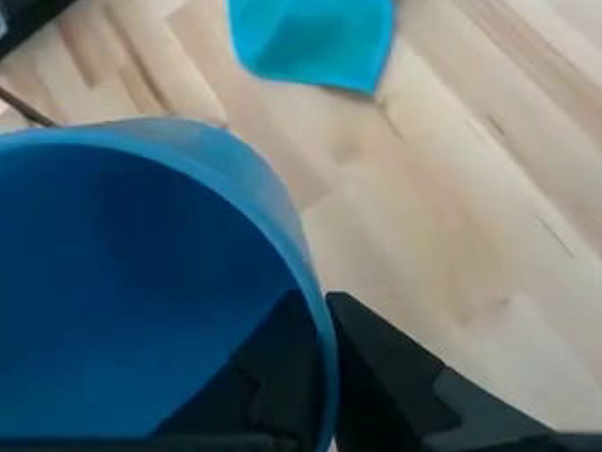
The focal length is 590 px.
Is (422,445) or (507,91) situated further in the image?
(507,91)

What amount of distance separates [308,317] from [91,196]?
3.13 inches

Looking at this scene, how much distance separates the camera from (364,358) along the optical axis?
7.8 centimetres

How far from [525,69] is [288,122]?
0.164m

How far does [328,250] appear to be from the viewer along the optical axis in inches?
15.65

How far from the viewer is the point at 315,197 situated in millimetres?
409

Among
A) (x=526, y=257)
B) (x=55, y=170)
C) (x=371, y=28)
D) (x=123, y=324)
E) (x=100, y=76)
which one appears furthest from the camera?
(x=100, y=76)

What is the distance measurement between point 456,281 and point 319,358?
0.989 feet

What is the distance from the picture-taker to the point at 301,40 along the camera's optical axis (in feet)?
1.398

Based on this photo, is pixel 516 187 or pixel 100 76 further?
pixel 100 76

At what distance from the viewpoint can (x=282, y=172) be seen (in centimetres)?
42.0

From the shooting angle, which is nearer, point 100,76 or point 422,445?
point 422,445

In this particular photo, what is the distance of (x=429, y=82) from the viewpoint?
410 mm

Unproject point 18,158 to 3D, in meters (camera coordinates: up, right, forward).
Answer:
(0.012, -0.049, 0.099)

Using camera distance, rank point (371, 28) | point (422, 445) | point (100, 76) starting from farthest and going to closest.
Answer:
point (100, 76), point (371, 28), point (422, 445)

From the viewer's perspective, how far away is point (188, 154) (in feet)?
0.282

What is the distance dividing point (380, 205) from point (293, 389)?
0.335 meters

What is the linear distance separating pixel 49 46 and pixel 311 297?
20.25 inches

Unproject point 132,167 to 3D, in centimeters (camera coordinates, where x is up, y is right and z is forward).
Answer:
(1.5, -4.3, 14.8)

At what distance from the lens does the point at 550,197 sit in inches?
14.57

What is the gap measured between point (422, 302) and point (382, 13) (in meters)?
0.206

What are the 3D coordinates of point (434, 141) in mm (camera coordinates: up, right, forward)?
(57, 89, 398)

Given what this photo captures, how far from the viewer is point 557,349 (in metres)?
0.348
